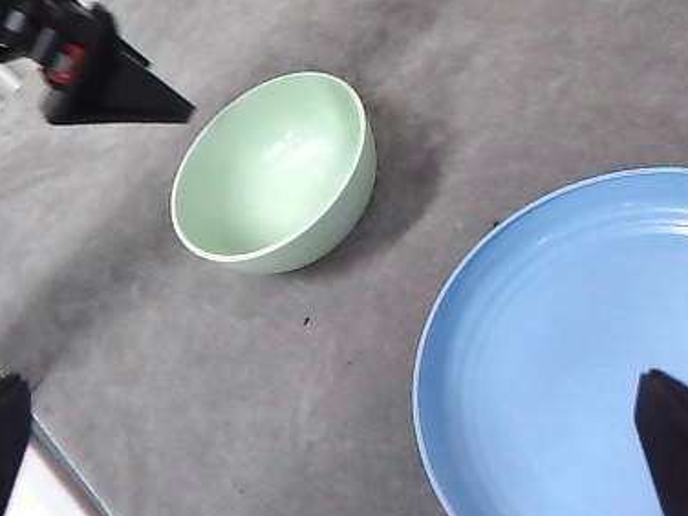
farther item, the blue plate at pixel (593,350) vs the green bowl at pixel (277,172)	the green bowl
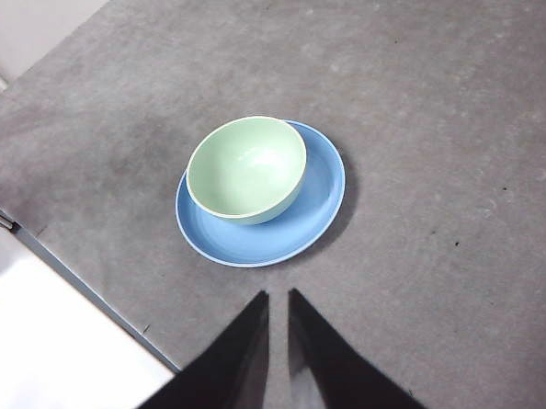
farther item, the bowl at pixel (246,167) vs the surface at (350,329)	the bowl at pixel (246,167)
